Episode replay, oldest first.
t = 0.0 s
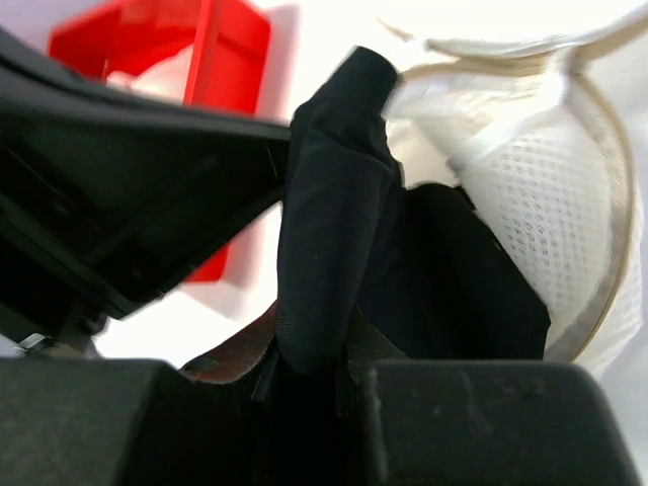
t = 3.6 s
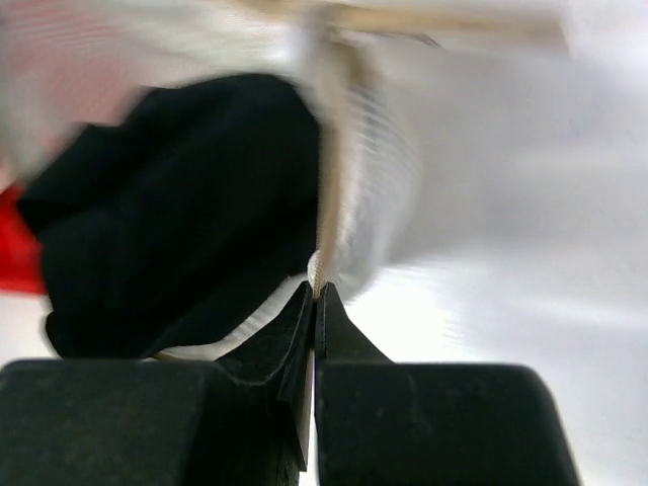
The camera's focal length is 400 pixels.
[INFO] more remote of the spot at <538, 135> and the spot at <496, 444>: The spot at <538, 135>.
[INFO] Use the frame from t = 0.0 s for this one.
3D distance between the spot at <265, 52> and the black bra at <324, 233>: 13.4in.
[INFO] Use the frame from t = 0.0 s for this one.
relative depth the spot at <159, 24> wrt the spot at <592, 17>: 9.5in.
